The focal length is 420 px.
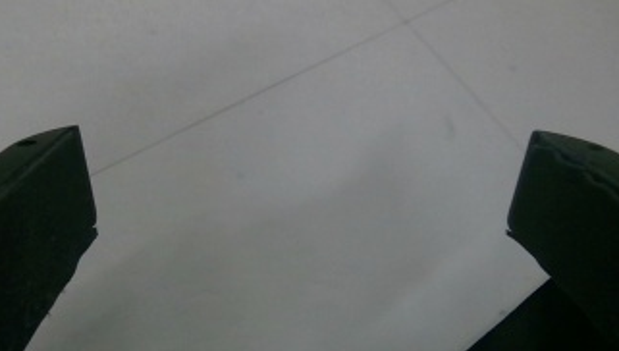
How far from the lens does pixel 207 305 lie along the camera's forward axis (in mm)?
119

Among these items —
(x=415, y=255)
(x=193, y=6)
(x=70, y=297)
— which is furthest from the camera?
(x=193, y=6)

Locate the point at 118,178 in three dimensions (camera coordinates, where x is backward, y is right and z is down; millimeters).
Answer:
(-130, -61, 1)

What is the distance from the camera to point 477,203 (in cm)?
15.0

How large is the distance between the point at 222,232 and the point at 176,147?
0.110ft

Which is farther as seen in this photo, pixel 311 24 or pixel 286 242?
pixel 311 24

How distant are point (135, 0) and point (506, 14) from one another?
0.16 m

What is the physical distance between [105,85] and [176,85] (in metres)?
0.03

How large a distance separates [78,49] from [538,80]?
181 millimetres

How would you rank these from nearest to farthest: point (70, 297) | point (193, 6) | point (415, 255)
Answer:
point (70, 297) < point (415, 255) < point (193, 6)

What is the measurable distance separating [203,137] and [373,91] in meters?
0.07

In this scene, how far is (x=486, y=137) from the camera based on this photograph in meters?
0.16

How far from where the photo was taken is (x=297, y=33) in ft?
0.55

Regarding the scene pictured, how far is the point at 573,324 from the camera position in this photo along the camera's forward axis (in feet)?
0.45

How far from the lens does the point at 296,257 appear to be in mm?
130

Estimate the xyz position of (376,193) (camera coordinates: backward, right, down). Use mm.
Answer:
(-144, 23, 6)

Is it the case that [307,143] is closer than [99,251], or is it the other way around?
[99,251]

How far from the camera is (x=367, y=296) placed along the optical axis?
0.13 m

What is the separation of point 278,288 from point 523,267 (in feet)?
0.27

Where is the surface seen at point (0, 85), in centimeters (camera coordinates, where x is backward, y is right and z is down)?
(-13.5, -10.6, -3.1)

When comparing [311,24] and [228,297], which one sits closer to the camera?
[228,297]

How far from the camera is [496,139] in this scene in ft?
0.54

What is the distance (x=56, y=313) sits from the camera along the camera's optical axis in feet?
0.36
